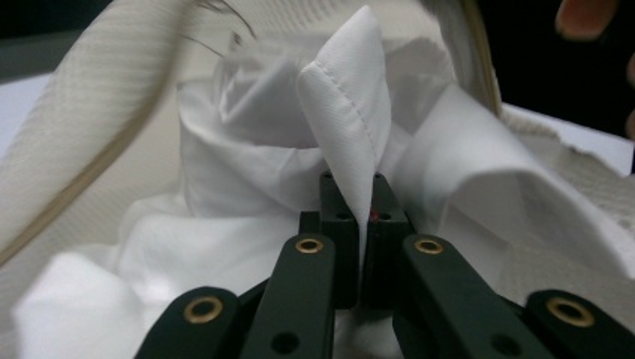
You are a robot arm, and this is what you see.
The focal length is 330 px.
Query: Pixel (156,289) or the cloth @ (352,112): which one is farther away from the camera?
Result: pixel (156,289)
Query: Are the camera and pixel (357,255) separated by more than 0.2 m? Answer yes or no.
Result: no
